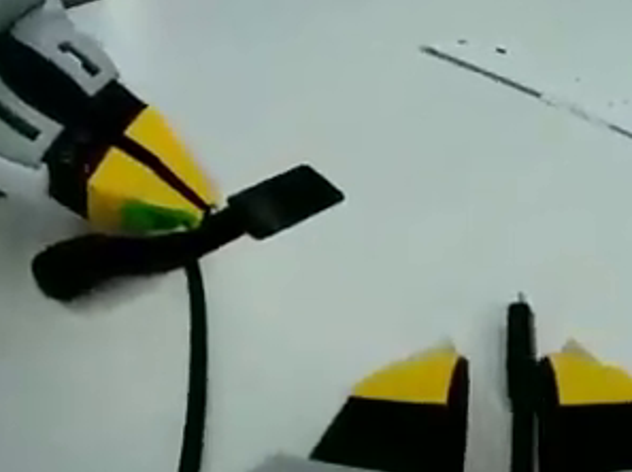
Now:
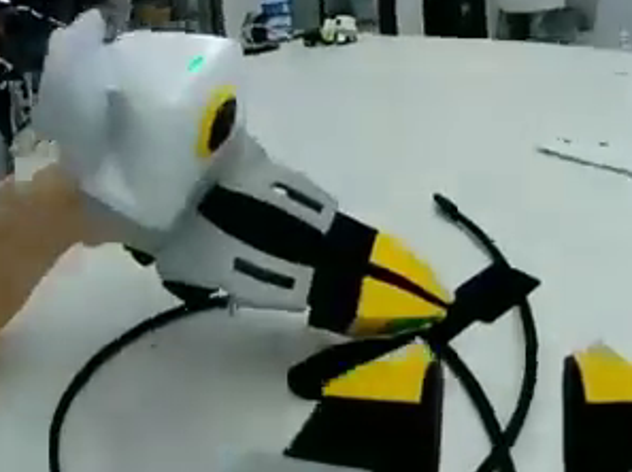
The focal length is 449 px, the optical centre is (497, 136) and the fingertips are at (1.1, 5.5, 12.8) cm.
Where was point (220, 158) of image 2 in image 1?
out of view
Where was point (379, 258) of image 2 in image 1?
[138, 133]
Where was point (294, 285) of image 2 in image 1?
[37, 138]
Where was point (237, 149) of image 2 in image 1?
[39, 3]
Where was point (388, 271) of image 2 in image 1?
[143, 149]
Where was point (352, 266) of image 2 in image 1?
[104, 134]
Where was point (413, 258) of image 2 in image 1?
[180, 145]
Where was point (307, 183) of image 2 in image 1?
[95, 48]
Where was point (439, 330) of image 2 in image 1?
[193, 239]
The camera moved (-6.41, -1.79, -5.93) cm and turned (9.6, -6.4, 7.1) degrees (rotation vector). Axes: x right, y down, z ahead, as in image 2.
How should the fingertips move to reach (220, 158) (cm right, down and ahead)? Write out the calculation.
In image 1: out of view, so can't triangulate
Depth by eye ~ 15.0 cm
Right of the camera ~ -10.8 cm
Down from the camera ~ 0.8 cm
From the fingertips = (right, down, depth) - fingertips = (-10.8, 0.8, 15.0) - (1.1, 5.5, 12.8) = (-11.9, -4.7, 2.2) cm
Is that point where the fingertips would close? no
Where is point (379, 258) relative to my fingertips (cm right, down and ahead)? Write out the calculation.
In image 1: (138, 133)
Lens distortion: too large to triangulate
Depth by eye ~ 19.2 cm
Right of the camera ~ -5.3 cm
Down from the camera ~ 5.5 cm
From the fingertips = (right, down, depth) - fingertips = (-5.3, 5.5, 19.2) - (1.1, 5.5, 12.8) = (-6.4, 0.0, 6.4) cm
Is that point where the fingertips would close? no
